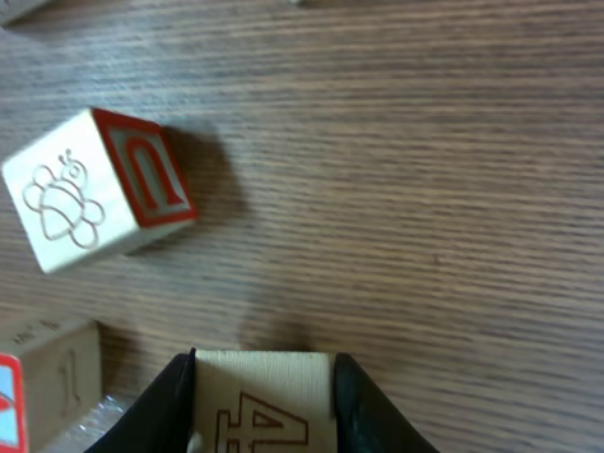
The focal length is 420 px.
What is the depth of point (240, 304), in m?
0.12
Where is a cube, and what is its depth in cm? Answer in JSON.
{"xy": [94, 180], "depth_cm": 9.1}
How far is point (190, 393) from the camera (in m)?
0.09
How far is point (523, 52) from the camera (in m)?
0.09
